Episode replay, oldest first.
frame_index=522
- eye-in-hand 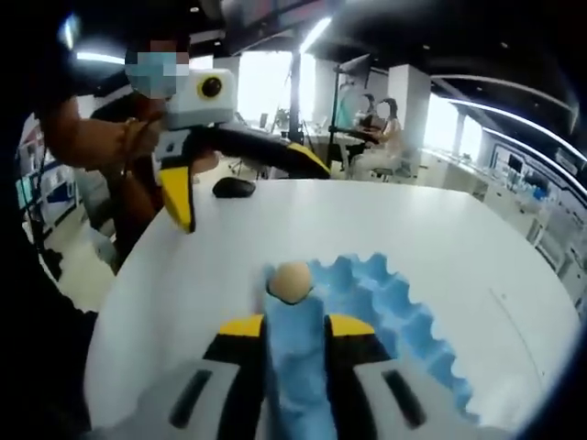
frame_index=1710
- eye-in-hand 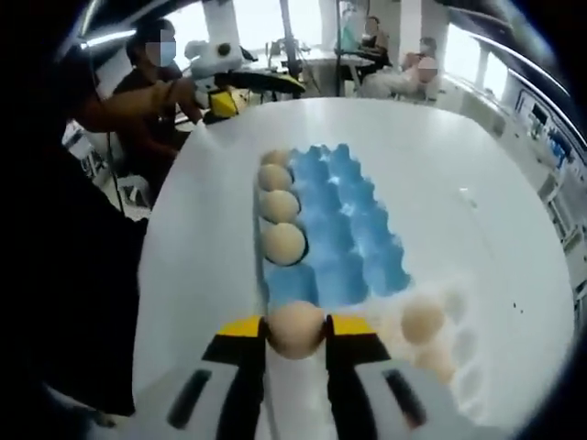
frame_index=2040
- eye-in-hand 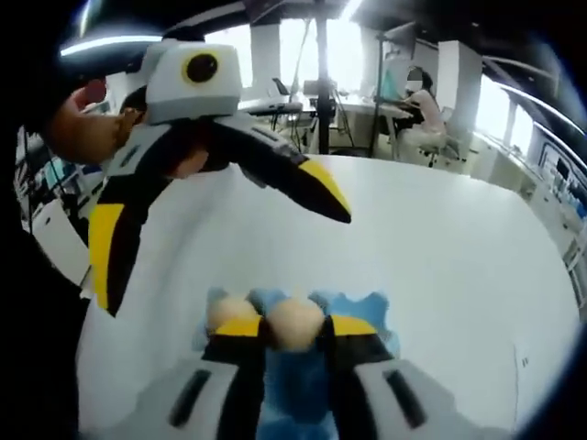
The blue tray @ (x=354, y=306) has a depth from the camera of 6 inches.
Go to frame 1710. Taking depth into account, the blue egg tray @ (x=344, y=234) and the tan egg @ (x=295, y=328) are 5 inches apart.
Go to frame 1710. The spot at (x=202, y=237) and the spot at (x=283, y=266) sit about 5 inches from each other.
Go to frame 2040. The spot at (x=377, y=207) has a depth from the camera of 11 inches.
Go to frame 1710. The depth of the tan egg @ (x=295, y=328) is 4 inches.
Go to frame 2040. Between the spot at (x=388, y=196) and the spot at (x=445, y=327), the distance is 9 inches.
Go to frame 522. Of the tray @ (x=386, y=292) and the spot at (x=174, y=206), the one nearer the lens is the spot at (x=174, y=206).
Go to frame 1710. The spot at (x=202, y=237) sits 10 inches from the camera.
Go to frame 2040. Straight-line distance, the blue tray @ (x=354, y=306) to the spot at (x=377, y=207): 7 inches.
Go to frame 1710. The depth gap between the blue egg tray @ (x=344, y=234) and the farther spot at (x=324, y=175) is 2 inches.
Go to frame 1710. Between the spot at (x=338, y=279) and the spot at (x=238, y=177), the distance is 9 inches.
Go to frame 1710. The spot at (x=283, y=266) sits 7 inches from the camera.
